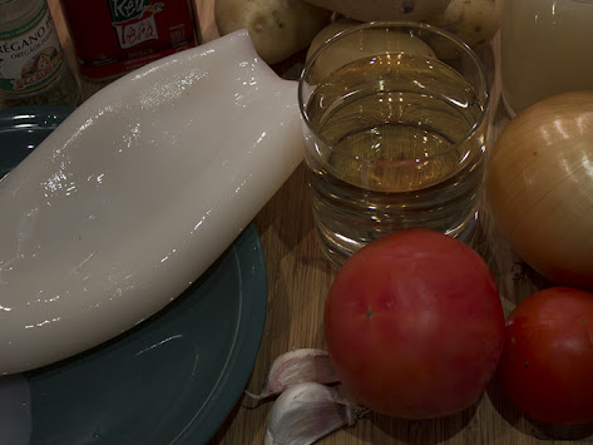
The actual length of the garlic clove at x=296, y=371 is close to 0.033 meters.
